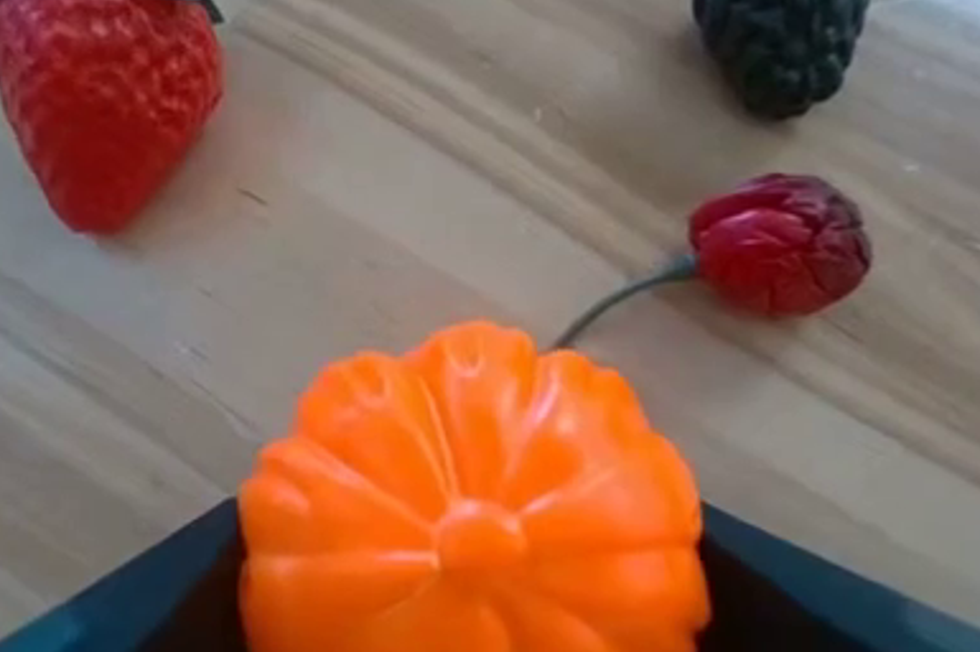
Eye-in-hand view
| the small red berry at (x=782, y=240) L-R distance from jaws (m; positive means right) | 0.039 |
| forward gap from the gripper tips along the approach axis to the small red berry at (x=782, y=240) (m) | 0.008 |
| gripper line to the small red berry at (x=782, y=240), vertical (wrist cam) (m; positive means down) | -0.037 |
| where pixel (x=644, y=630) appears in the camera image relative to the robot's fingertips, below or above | below |
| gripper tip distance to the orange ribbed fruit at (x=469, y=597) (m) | 0.029 |
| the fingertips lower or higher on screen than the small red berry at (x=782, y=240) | lower |
